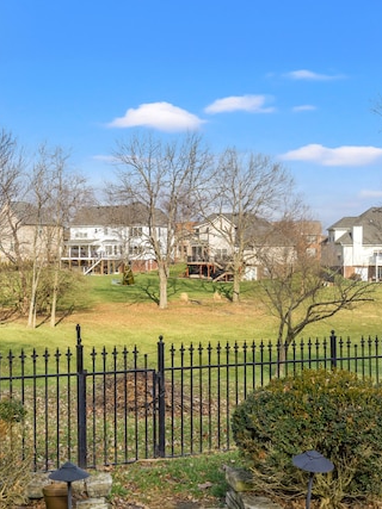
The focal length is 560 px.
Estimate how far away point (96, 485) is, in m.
5.234
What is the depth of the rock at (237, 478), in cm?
520.3
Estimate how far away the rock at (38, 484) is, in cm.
530.5
